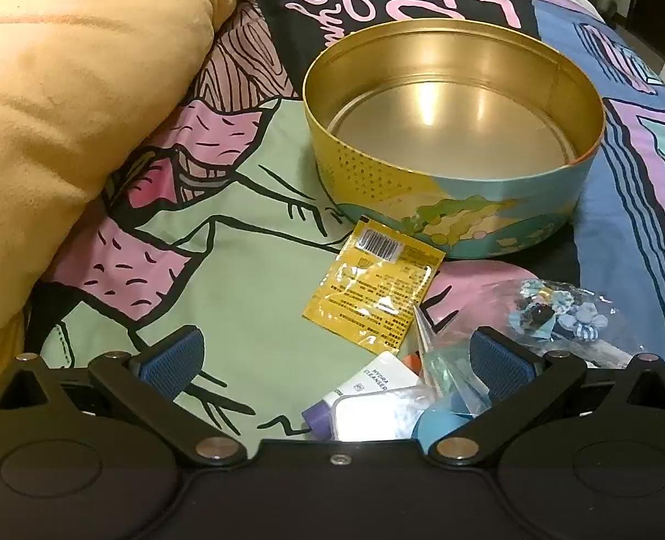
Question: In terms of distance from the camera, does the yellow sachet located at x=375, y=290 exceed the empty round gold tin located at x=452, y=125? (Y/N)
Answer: N

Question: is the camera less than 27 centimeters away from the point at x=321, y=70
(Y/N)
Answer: N

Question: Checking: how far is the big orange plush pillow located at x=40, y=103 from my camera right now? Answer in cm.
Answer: 24.3

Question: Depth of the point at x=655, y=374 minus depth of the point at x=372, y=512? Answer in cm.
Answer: 2.3

